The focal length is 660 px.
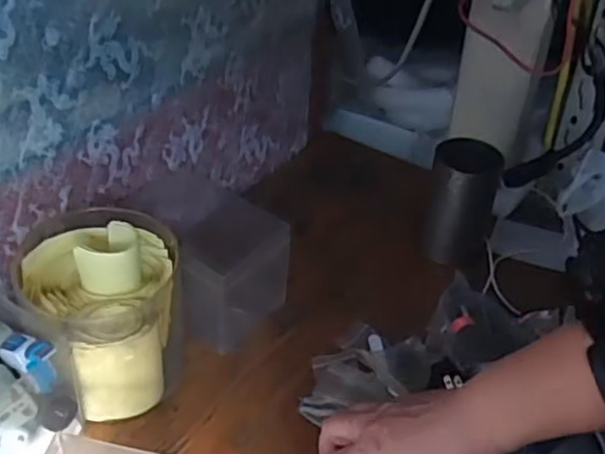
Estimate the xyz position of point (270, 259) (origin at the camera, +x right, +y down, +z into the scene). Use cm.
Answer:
(-2.8, 2.8, 57.3)

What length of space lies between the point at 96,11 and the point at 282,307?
0.999 ft

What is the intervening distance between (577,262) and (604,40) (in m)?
0.23

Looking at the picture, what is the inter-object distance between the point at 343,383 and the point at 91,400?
0.654ft

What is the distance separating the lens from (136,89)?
0.57 m

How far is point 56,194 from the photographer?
0.54 metres

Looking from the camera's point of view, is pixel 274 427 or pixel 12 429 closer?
pixel 12 429

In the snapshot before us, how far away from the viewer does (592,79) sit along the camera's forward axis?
0.68m

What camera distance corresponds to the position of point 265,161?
0.79m

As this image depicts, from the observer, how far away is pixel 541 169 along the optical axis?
695 mm

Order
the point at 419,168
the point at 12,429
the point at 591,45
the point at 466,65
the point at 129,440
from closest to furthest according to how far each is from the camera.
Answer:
the point at 12,429 < the point at 129,440 < the point at 591,45 < the point at 466,65 < the point at 419,168

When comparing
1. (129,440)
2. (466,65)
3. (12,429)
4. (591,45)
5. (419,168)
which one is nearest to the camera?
(12,429)

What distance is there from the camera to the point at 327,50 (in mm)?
816

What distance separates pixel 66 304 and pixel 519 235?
0.47 metres

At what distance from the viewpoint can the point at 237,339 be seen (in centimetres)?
59.8

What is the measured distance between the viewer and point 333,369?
556 millimetres

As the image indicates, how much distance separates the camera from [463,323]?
0.57m

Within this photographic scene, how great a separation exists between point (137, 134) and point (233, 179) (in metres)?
0.17

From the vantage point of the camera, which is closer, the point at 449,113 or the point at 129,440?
the point at 129,440

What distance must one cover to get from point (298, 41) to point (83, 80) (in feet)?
1.01

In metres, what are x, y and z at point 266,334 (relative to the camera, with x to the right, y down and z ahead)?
(-0.033, 0.098, 0.606)

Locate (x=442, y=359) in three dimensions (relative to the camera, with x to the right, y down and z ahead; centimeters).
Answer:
(11.8, 11.2, 56.7)

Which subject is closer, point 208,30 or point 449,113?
point 208,30
